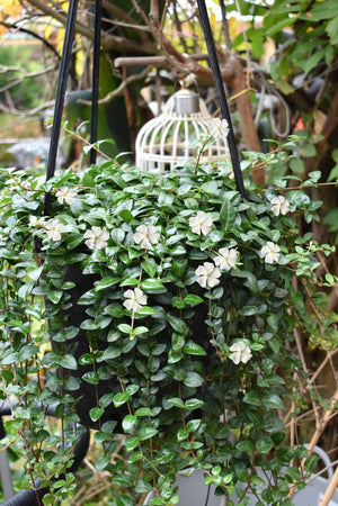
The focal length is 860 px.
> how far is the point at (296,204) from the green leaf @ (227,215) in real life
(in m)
0.12 m
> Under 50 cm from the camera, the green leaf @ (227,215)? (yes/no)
no
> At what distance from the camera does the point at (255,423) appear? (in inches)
38 in
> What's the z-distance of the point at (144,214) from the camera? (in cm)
98 cm
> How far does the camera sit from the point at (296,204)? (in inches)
40 in
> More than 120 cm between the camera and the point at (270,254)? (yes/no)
no
